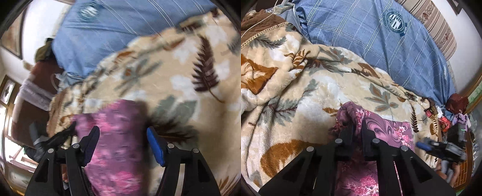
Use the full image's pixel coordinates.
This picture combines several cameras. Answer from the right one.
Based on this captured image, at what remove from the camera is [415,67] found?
1.543 ft

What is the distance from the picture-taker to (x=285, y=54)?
0.17 meters

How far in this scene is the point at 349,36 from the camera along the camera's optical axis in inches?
13.64

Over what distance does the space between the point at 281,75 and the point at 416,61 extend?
2.063 feet

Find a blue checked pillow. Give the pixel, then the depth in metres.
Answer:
(369, 37), 0.362 metres

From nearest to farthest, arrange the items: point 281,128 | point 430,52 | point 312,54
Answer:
1. point 281,128
2. point 312,54
3. point 430,52

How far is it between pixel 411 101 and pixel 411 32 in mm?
417

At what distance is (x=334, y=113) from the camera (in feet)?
0.64

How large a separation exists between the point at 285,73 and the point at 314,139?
14.3 centimetres

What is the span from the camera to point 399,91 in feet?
1.44

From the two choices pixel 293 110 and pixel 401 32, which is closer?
pixel 293 110

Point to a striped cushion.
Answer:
[436,26]

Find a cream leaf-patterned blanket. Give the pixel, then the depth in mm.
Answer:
[308, 90], 171 mm

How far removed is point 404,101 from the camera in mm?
437

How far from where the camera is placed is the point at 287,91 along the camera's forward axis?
16.6cm

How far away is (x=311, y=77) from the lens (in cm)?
19.7

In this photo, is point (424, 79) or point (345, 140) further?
point (424, 79)

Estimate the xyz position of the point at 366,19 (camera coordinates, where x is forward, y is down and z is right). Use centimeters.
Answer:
(31.0, -36.3, 4.0)

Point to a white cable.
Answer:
[266, 18]

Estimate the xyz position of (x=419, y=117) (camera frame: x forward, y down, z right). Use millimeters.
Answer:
(425, 100, 342)

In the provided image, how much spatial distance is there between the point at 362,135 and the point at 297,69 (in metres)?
0.20
